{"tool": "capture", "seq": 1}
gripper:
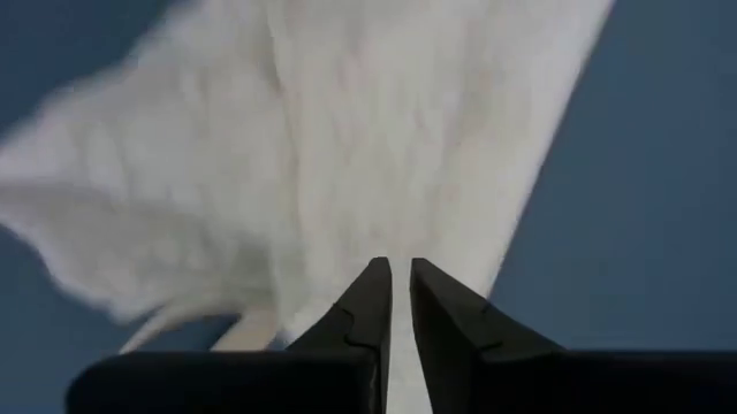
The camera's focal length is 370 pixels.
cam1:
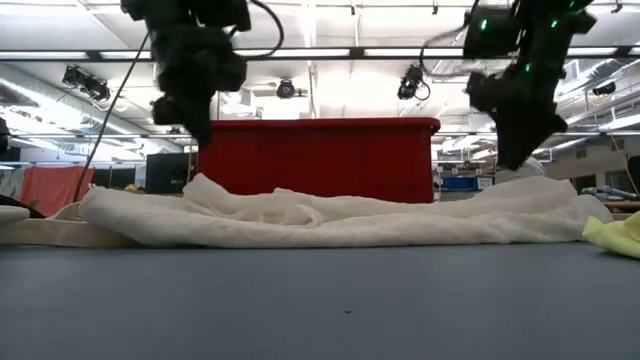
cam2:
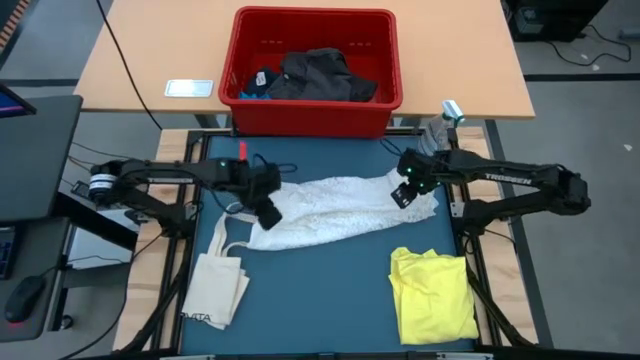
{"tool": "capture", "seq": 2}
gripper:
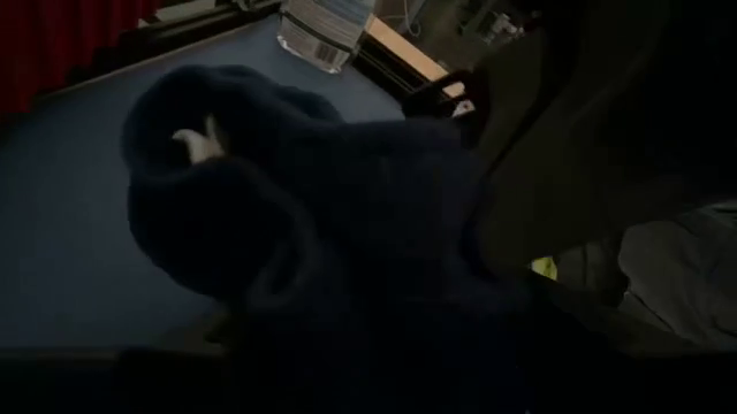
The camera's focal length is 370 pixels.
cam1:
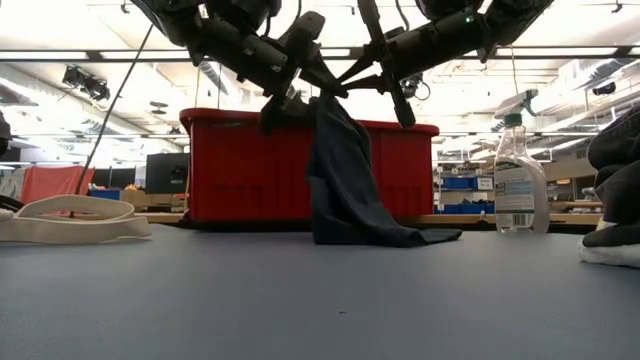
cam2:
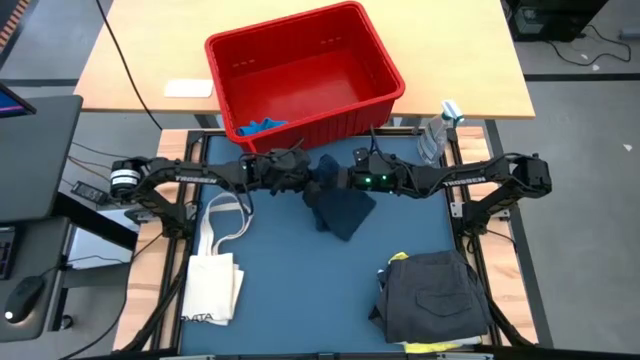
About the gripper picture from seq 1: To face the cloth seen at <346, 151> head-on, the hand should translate 2.5 centimetres to the left and 1.3 centimetres up.
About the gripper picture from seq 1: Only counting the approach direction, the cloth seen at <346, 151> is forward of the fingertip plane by 12.3 centimetres.
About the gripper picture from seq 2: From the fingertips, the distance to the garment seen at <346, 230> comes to 3.3 centimetres.
